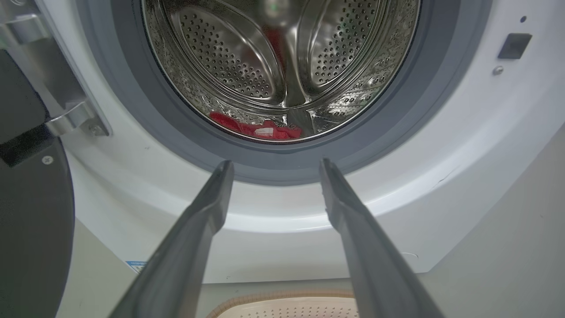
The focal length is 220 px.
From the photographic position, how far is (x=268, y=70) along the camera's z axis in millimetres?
573

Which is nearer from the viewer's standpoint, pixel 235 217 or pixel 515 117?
pixel 515 117

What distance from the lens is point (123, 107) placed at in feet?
0.709

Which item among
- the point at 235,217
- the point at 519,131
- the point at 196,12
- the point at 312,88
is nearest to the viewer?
the point at 519,131

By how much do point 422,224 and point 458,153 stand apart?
13.0cm

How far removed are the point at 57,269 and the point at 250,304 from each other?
248mm

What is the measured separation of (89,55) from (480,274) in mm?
764

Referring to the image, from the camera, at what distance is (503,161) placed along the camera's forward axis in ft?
0.807

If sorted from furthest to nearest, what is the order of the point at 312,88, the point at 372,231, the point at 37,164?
the point at 312,88 > the point at 37,164 > the point at 372,231

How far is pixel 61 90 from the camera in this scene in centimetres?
19.5

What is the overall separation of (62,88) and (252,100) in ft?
1.494

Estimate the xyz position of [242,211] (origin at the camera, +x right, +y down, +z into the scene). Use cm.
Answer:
(-5.8, 8.7, 32.2)

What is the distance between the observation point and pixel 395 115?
0.798 ft

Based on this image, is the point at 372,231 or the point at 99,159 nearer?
the point at 372,231

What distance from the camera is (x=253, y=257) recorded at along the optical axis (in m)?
0.379

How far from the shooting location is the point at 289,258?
384 mm

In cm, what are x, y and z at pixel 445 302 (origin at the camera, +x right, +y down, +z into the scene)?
(33.6, 30.6, 42.7)

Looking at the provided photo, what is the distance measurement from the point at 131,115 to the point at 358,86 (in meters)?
0.492

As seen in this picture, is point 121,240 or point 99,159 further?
point 121,240

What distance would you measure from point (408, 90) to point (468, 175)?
131mm

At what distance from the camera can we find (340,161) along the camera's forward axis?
265 millimetres

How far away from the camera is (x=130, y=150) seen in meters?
0.248

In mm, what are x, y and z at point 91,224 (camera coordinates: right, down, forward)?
(-275, 104, 306)
